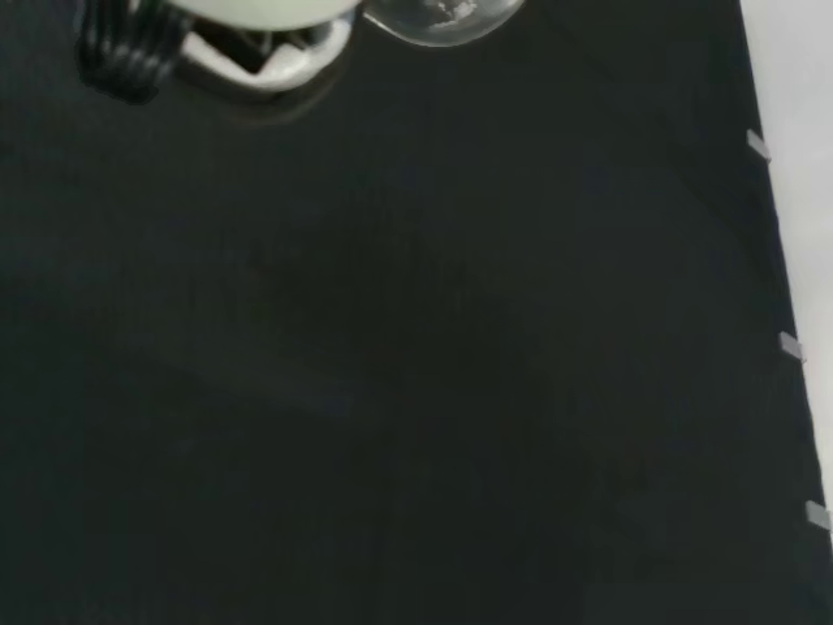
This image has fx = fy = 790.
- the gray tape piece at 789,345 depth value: 79.1 cm
